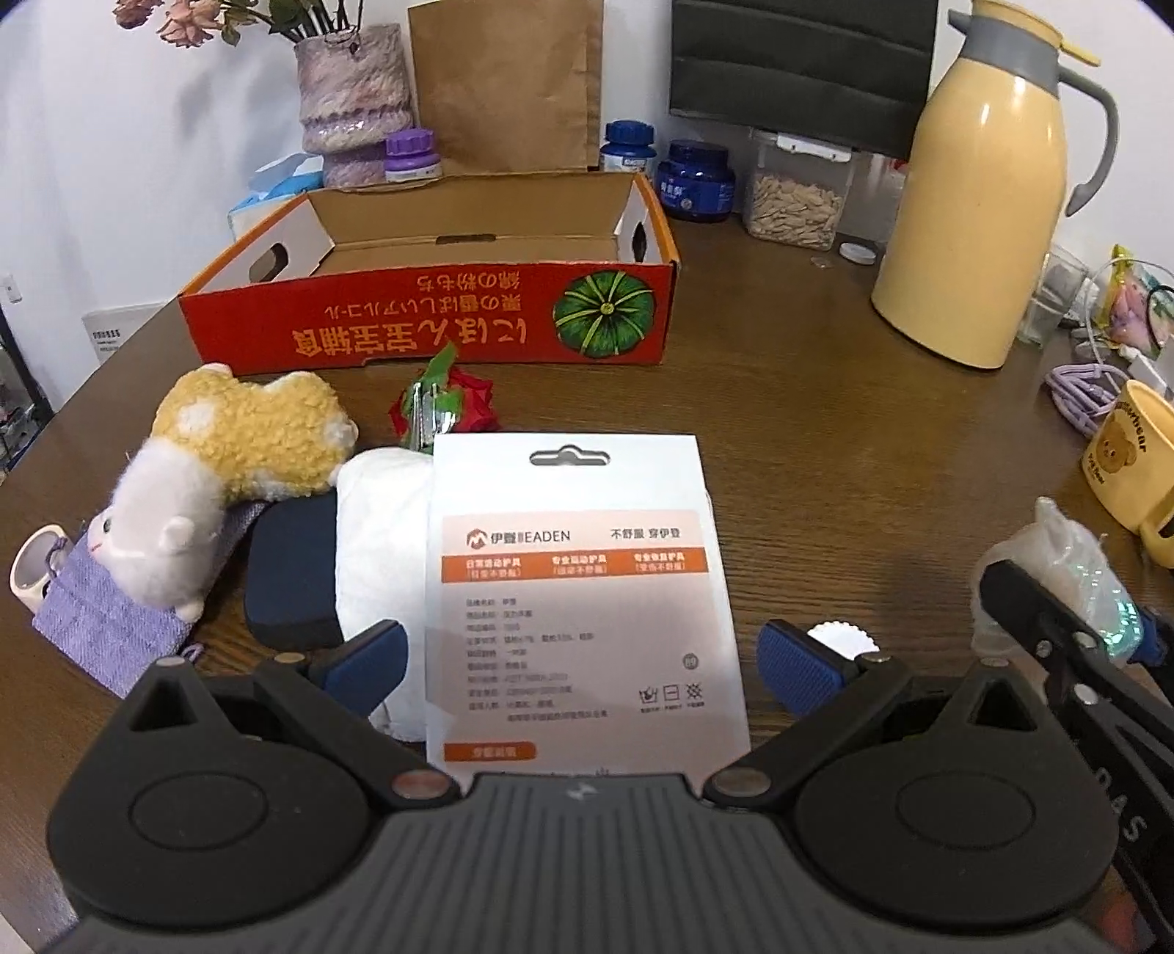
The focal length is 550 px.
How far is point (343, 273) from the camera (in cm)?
27.7
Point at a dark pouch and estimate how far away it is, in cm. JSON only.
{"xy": [290, 573], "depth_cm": 19.3}
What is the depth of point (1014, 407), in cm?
33.6
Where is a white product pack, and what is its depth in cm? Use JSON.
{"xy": [580, 588], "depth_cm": 16.5}
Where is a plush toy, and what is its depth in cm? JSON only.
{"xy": [221, 470], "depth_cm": 19.7}
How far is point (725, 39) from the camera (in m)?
0.37
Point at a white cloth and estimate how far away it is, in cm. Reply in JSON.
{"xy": [382, 529], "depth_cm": 18.8}
